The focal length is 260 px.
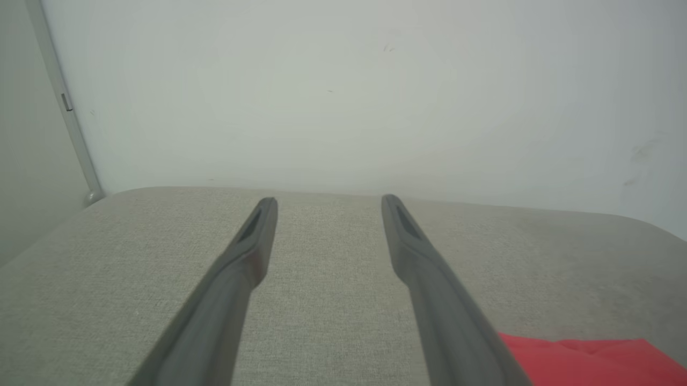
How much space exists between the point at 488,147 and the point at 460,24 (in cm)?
28.3

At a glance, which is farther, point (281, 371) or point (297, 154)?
point (297, 154)

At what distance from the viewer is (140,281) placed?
267mm

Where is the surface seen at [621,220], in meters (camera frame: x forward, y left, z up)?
(0.509, -0.563, -0.073)

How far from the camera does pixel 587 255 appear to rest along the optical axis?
1.229ft

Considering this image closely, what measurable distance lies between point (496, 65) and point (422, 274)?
63.5cm

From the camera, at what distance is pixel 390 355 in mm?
223

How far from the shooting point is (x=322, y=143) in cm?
61.6

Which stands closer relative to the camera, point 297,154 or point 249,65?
point 249,65

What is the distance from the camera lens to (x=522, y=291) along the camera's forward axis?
299 millimetres

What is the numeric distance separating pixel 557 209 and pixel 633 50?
414mm

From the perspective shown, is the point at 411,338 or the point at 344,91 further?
the point at 344,91

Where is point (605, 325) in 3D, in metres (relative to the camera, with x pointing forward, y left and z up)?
(0.265, -0.280, -0.151)

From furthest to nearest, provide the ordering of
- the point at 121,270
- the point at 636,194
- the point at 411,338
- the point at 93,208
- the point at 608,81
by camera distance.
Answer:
the point at 636,194 > the point at 608,81 > the point at 93,208 > the point at 121,270 > the point at 411,338

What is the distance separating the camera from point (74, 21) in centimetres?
47.9

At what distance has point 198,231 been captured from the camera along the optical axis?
34.8cm

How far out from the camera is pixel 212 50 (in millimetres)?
519

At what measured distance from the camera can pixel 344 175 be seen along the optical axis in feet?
2.144

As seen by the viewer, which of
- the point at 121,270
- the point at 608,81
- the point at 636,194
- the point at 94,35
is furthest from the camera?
the point at 636,194

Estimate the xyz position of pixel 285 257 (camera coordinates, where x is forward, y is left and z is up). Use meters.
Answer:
(0.315, 0.067, -0.088)

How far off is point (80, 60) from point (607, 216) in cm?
112.4

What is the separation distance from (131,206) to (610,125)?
1028 millimetres

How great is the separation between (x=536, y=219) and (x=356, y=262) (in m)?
0.364
